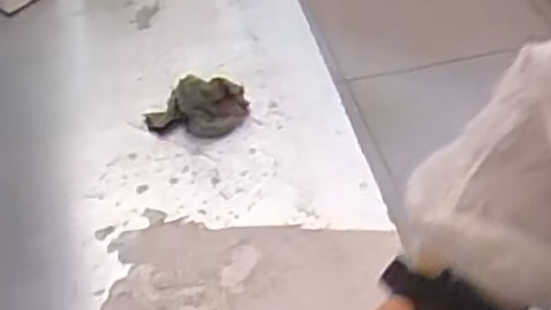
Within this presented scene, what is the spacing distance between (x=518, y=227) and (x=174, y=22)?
2.585 ft

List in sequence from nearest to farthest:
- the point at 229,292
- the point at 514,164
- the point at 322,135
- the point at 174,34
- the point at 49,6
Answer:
the point at 514,164 < the point at 229,292 < the point at 322,135 < the point at 174,34 < the point at 49,6

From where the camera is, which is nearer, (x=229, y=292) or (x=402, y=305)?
(x=402, y=305)

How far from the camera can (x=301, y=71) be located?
3.421ft

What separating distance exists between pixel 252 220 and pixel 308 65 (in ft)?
0.963

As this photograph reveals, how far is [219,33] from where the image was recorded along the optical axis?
43.90 inches

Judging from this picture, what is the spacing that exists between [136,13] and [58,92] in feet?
0.800

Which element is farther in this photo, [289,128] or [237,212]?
[289,128]

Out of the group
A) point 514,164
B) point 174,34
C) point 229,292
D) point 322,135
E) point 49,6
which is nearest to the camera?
point 514,164

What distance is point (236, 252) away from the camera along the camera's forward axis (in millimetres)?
820

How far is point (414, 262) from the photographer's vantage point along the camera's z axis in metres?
0.495

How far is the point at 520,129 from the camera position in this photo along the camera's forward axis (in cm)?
45.3

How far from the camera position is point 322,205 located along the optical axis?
2.803 feet

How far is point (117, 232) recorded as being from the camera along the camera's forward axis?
84.1cm

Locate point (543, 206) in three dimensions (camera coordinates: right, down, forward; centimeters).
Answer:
(14.3, 2.7, 43.9)

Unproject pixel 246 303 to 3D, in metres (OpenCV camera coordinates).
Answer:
(-0.029, 0.146, 0.776)

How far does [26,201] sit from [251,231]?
346mm

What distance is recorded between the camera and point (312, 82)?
40.00 inches

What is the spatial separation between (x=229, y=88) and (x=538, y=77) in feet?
1.794

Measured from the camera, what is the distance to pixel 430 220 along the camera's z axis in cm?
45.7

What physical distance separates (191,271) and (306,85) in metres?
0.327

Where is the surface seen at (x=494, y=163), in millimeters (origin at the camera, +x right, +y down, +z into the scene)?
(123, 4, 457)

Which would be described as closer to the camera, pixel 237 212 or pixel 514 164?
pixel 514 164
